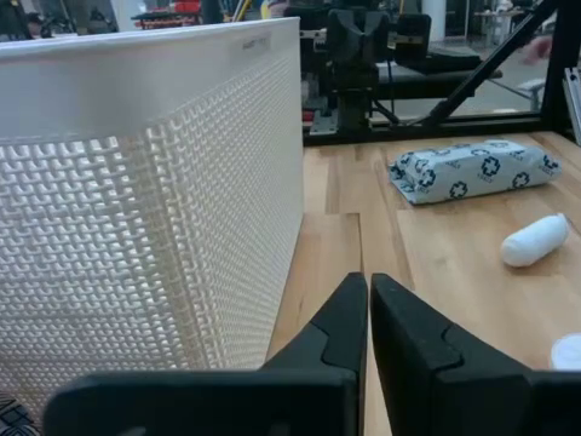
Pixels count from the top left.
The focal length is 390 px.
What's the distance to the packet at (471, 170) from the camera position? Tell me briefly. About 47.0 cm from the camera.
What's the distance to the cylinder at (535, 240) from the camera position? Tell me briefly. About 33.6 cm from the camera.
What's the distance to pixel (318, 237) from the camera position? Tell me briefly. About 44.9 cm from the camera.
What's the distance to pixel (393, 402) from the camera position? Tell me briefly. About 7.9 cm from the camera.
What's the distance to pixel (288, 291) from the camera position? Tell me briefly. About 37.1 cm from the camera.
